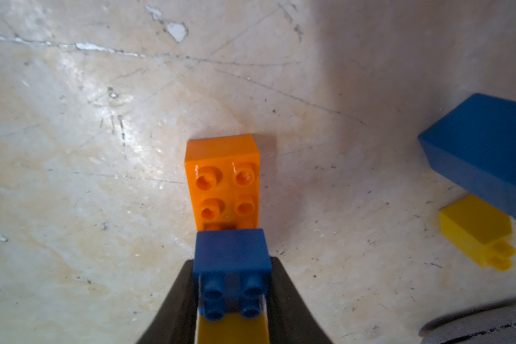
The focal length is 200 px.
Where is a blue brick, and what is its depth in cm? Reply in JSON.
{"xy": [232, 264], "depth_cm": 7.8}
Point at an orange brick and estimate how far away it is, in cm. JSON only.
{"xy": [222, 160], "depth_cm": 8.3}
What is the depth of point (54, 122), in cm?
8.8
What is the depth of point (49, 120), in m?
0.09
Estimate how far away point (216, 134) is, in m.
0.10
